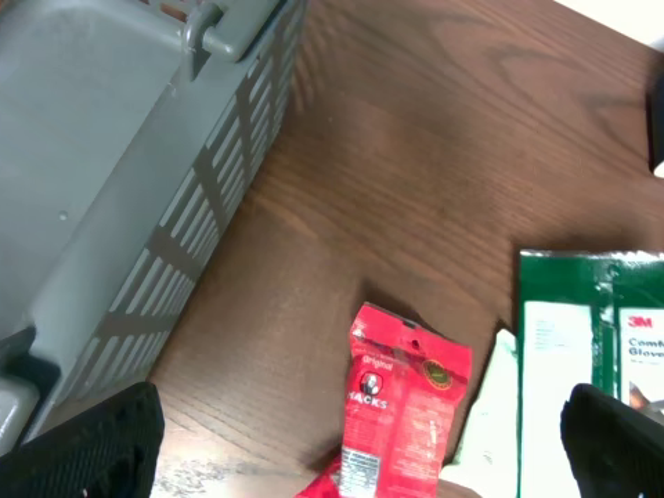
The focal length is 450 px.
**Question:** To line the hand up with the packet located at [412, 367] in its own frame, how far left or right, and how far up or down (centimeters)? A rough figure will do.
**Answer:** right by 4 cm, down by 17 cm

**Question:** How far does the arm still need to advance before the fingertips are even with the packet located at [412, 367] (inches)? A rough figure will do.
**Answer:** 8 in

